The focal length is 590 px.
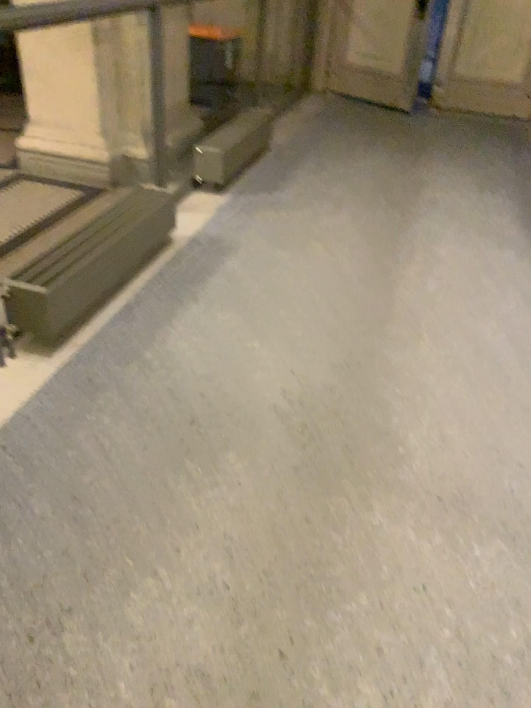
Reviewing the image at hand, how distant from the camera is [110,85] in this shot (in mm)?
3746

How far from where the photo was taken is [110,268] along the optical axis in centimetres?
258

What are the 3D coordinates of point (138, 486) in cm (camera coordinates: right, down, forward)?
(-41, 45, 189)

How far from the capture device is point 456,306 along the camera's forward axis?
3092 mm

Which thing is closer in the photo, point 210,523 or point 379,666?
point 379,666

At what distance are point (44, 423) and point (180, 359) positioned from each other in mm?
623

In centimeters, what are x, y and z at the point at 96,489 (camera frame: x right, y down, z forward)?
(-53, 45, 186)

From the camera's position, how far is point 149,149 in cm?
401

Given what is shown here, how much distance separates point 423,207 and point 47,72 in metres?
2.76

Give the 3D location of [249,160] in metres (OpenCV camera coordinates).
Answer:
(-0.12, -1.42, 4.47)

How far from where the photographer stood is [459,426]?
2.26 meters

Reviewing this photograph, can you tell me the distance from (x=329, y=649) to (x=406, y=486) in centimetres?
66

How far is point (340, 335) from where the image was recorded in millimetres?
2760

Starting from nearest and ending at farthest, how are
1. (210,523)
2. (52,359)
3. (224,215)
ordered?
1. (210,523)
2. (52,359)
3. (224,215)

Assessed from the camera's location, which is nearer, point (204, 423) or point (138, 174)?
point (204, 423)

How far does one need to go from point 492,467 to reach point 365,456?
0.45 metres

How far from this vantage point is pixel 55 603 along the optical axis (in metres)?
1.53

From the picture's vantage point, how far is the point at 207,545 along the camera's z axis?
1719mm

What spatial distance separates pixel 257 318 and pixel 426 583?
1.50m

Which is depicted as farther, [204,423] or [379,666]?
[204,423]

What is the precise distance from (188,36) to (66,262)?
2114 millimetres

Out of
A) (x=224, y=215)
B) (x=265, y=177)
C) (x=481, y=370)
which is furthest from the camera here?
(x=265, y=177)

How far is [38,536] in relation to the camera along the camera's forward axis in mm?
1697
